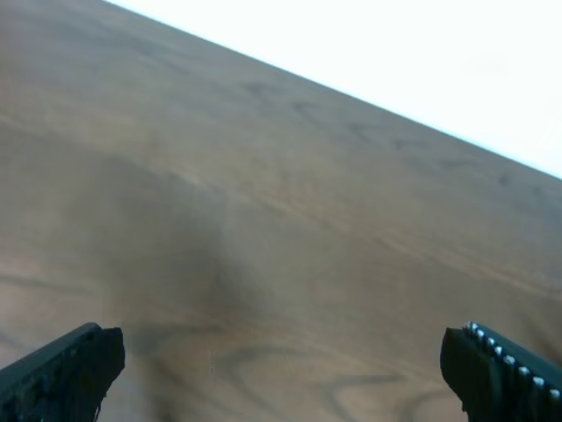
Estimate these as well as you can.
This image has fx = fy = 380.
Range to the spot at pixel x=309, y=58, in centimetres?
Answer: around 71.5 cm
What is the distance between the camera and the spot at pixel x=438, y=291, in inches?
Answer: around 21.1 in
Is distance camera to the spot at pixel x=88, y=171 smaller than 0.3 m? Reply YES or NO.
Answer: NO
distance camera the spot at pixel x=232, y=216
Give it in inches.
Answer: around 19.7 in
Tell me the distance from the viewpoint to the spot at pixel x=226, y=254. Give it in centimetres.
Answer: around 46.4 cm
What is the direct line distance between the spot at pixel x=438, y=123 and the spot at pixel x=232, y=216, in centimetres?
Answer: around 51.4 cm
